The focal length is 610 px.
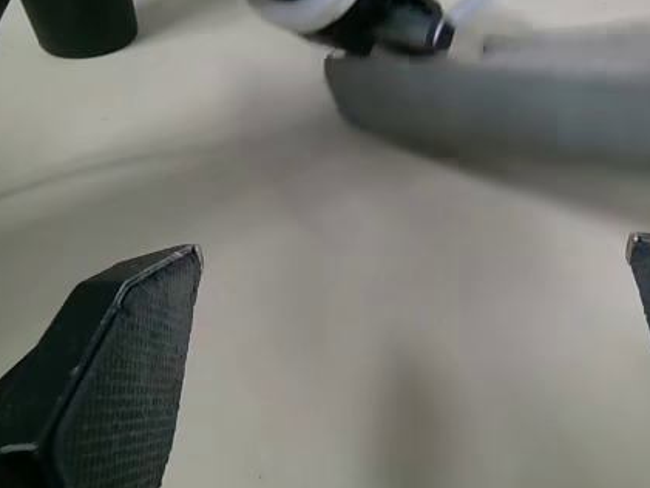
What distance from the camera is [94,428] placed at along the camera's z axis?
0.212ft

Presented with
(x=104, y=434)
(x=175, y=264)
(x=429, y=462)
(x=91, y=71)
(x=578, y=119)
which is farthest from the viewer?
(x=91, y=71)

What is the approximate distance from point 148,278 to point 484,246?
0.18m

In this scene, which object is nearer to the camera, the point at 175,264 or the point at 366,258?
the point at 175,264

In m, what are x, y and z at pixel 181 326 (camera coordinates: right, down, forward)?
(-0.022, 0.013, 0.095)

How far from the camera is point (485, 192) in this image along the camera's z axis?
262mm

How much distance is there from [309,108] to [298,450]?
19.4 cm

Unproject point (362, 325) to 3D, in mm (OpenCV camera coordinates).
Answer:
(13, 28, 211)

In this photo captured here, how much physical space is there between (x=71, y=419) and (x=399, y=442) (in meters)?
0.13

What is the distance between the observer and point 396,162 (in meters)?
0.28

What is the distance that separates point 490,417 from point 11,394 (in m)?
0.15

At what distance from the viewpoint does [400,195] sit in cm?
26.4

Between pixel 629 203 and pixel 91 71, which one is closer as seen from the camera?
pixel 629 203

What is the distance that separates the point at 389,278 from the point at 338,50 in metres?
0.12

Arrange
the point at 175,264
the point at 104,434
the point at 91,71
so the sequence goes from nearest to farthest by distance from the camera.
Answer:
the point at 104,434, the point at 175,264, the point at 91,71

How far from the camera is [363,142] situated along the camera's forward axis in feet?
0.97

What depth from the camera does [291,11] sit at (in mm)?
240

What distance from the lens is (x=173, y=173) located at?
0.28 metres

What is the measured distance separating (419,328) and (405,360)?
0.59 inches

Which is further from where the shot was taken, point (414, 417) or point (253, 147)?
point (253, 147)

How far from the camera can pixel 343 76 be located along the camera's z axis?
11.60 inches

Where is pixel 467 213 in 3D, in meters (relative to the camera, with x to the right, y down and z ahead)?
(0.059, -0.013, 0.252)

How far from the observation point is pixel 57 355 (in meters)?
0.07
